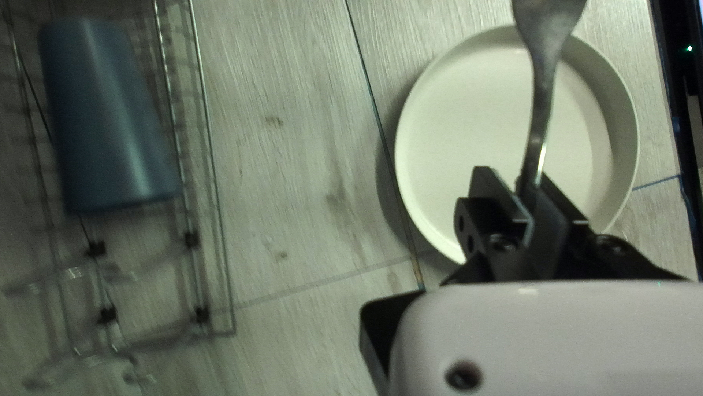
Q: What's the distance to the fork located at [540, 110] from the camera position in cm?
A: 13.6cm
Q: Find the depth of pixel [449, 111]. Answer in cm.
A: 40.7cm
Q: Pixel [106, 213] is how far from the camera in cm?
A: 39.1cm
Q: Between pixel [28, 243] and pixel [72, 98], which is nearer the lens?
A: Pixel [72, 98]
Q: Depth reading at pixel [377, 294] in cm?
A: 42.3cm
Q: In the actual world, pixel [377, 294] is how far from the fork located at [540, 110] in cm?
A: 31.8cm
